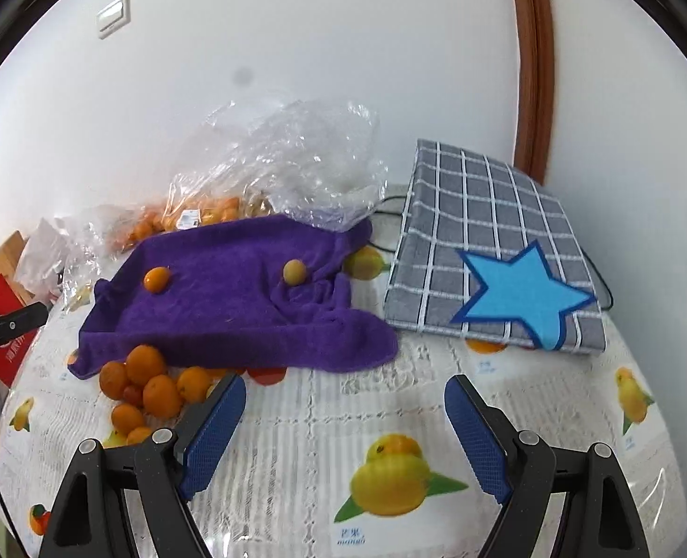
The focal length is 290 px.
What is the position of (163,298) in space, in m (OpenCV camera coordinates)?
(-0.234, 0.021, 0.324)

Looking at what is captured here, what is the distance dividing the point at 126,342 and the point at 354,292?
256mm

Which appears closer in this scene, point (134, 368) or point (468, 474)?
point (468, 474)

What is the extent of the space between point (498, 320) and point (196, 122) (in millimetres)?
589

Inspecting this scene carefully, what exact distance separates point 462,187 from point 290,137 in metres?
0.257

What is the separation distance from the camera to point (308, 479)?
6.51 inches

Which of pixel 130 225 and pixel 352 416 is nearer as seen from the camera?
pixel 352 416

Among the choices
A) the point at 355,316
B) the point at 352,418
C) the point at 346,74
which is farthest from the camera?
the point at 346,74

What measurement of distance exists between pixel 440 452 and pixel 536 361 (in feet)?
0.417

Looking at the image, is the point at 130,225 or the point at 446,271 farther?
the point at 130,225

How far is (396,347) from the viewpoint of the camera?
241 millimetres

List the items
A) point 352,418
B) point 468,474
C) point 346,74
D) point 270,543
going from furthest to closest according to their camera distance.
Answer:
point 346,74 > point 352,418 > point 468,474 > point 270,543

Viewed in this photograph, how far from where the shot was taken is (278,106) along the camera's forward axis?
0.449 meters

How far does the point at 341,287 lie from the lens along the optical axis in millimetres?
268

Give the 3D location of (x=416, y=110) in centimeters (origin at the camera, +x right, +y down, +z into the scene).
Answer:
(13.5, -31.8, 46.3)

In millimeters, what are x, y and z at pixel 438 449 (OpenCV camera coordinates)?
(69, 122, 174)

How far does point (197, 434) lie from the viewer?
0.067 m

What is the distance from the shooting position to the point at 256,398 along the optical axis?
0.221m

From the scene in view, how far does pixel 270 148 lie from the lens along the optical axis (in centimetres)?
42.3

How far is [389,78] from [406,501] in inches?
22.88

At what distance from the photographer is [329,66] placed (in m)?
0.410

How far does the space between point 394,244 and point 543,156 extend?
1.310 ft

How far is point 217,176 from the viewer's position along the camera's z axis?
0.463 metres
